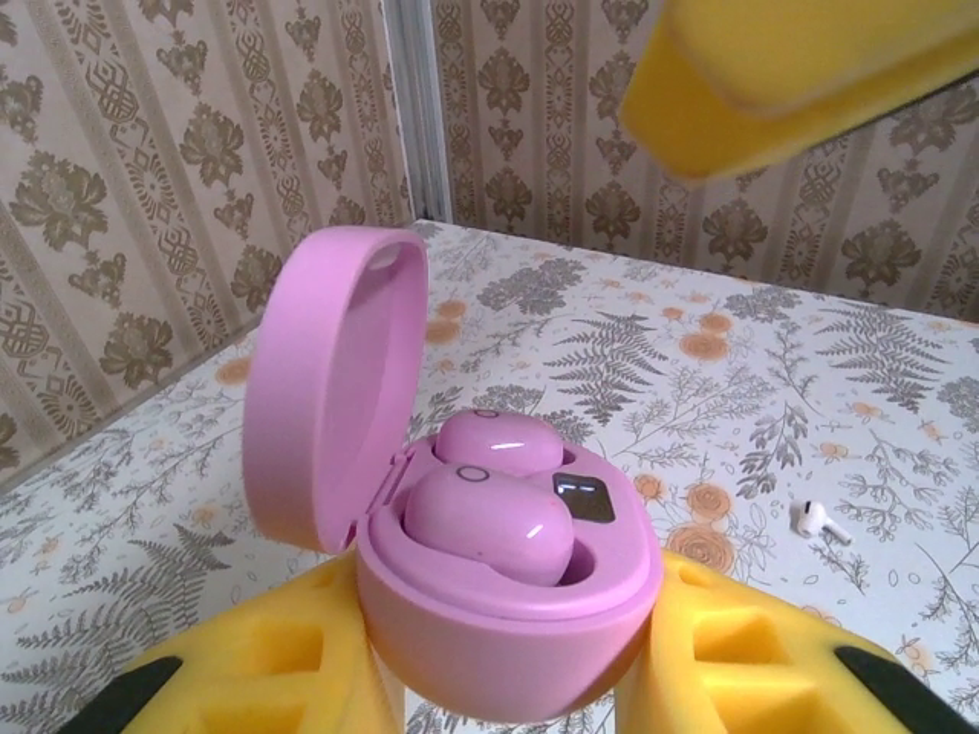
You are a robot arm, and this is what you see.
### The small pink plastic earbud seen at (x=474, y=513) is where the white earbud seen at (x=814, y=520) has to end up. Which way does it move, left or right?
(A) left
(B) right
(A)

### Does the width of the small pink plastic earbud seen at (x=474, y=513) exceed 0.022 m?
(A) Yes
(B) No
(B)

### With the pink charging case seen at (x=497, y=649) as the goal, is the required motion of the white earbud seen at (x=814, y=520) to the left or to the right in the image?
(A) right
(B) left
(B)

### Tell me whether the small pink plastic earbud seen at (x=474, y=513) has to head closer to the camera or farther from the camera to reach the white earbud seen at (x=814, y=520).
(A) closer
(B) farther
(B)

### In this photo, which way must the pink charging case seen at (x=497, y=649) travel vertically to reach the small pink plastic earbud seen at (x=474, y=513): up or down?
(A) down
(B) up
(B)

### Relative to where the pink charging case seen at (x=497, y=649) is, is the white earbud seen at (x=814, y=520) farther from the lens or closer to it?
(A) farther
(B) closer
(A)

